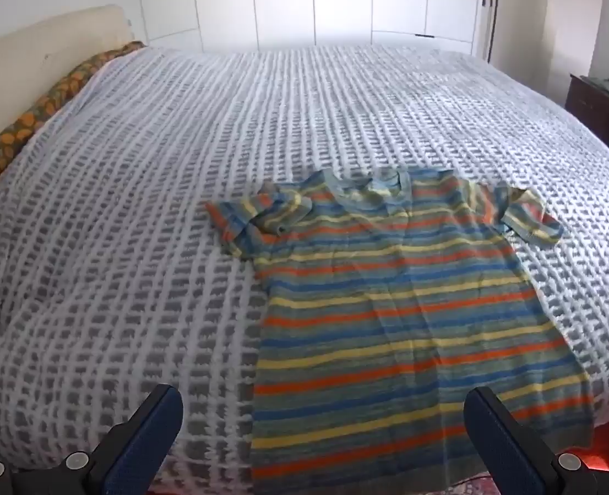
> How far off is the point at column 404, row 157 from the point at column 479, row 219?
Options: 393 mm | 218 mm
218 mm
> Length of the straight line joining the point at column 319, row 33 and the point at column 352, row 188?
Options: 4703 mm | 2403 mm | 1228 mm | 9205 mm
2403 mm
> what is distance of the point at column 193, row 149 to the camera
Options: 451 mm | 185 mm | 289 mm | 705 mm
705 mm
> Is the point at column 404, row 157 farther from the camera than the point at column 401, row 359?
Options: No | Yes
Yes
